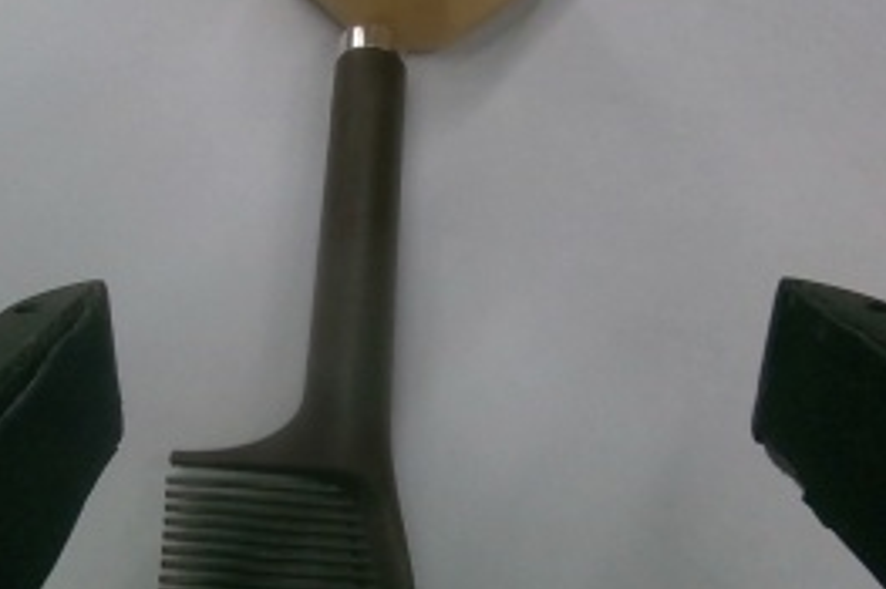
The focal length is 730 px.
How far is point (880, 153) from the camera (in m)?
0.21
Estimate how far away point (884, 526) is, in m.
0.08
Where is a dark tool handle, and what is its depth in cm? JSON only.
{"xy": [341, 415], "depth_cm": 14.9}
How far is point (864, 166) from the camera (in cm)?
21.2
